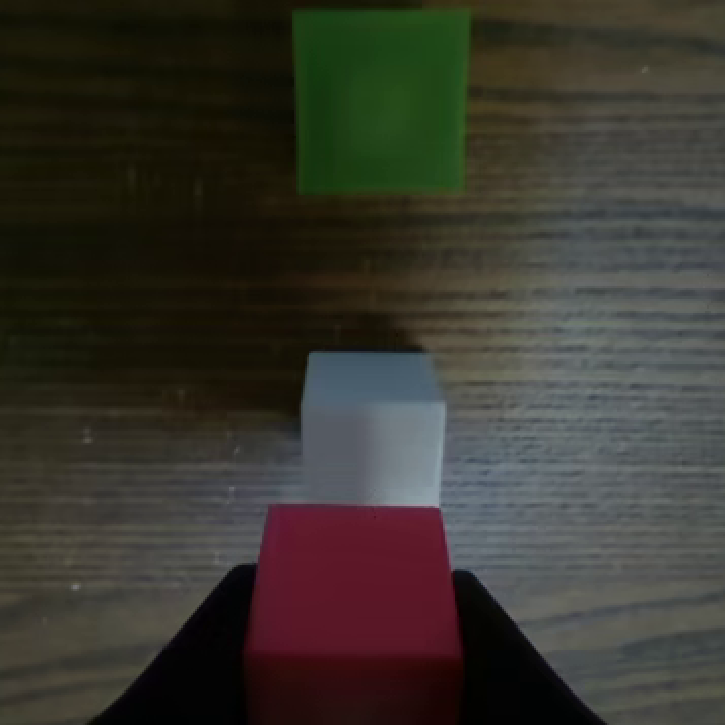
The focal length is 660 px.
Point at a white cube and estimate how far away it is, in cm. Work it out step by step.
Position in the image: (372, 423)
Edge pixels: (300, 427), (445, 430)
Size in the image = sqrt((445 - 300)**2 + (430 - 427)**2) = 145 px
Actual size ~ 2.6 cm
Distance = focal length * actual size / size in the image = 660 * 2.6 / 145 = 11.8 cm
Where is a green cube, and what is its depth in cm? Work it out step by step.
Position in the image: (382, 100)
Edge pixels: (295, 101), (466, 101)
Size in the image = 466 - 295 = 171 px
Actual size ~ 2.5 cm
Distance = focal length * actual size / size in the image = 660 * 2.5 / 171 = 9.6 cm
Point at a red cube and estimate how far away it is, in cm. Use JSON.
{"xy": [352, 589], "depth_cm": 8.1}
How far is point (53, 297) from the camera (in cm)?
13.5
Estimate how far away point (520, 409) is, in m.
0.144
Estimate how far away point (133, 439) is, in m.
0.146
